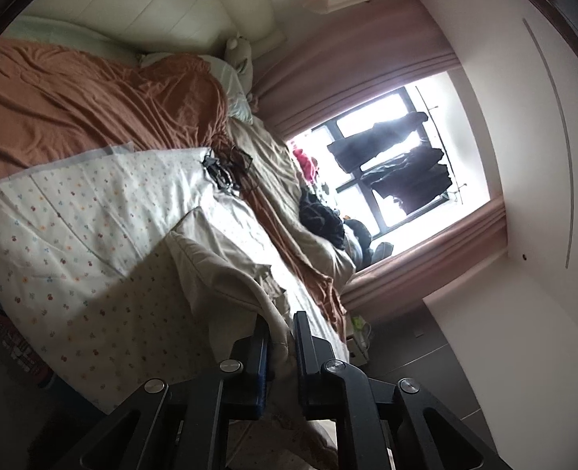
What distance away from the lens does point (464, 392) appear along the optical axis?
1153 millimetres

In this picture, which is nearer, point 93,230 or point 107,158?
point 93,230

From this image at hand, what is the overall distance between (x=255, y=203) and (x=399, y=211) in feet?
7.569

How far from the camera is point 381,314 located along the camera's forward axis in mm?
2119

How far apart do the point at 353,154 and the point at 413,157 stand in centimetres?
65.6

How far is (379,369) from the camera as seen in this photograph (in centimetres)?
176.7

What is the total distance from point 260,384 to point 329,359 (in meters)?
0.026

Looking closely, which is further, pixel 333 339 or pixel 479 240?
pixel 479 240

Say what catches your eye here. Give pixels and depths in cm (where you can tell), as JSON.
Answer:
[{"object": "brown blanket", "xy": [90, 95]}, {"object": "flower-print bed sheet", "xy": [58, 231]}, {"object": "beige quilt", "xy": [278, 163], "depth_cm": 152.5}, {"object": "large beige garment", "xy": [213, 252]}]

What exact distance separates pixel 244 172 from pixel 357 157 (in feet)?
4.579

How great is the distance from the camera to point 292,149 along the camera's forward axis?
185.7 centimetres

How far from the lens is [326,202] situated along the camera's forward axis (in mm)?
2239

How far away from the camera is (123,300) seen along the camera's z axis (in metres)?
0.268

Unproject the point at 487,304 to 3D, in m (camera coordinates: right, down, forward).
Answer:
(1.814, 0.581, 1.631)

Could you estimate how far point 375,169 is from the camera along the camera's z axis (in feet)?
7.839

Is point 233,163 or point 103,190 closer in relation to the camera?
point 103,190

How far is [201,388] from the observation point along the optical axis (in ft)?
0.192

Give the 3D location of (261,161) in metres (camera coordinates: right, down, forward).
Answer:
(-0.148, -0.411, 1.317)
